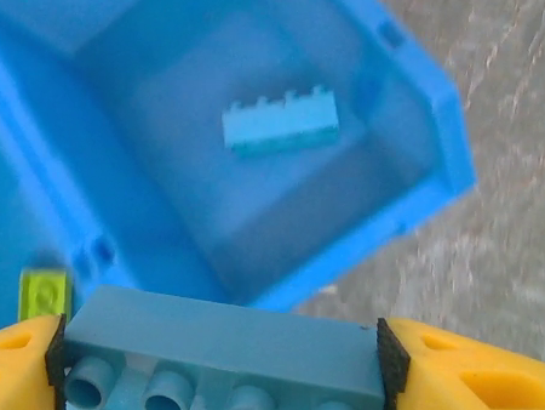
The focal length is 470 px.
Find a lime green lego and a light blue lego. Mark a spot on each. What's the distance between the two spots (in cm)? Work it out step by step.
Lime green lego: pixel (45, 289), depth ≈ 30.0 cm
Light blue lego: pixel (175, 379), depth ≈ 8.4 cm
Offset in the image plane ≈ 11.4 cm
Depth offset = 30.0 - 8.4 = 21.6 cm
Distance = √(offset in the image plane² + depth offset²) = √(11.4² + 21.6²) = 24.4 cm
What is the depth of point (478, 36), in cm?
28.0
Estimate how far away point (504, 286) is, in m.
0.258
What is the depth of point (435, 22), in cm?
28.7
